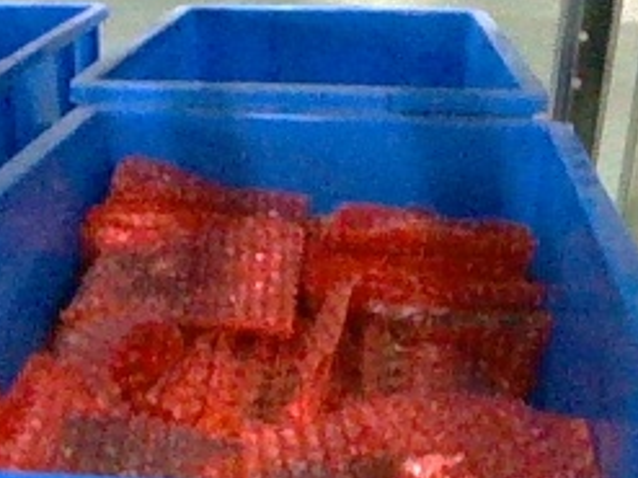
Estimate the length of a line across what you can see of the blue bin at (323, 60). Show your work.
Actual size ≈ 34.6 cm
Edge pixels: (120, 57), (523, 63)
Size in the image = sqrt((523 - 120)^2 + (63 - 57)^2) = 403 px
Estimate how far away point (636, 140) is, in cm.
102.4
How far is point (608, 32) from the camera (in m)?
0.99
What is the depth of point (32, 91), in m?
0.95
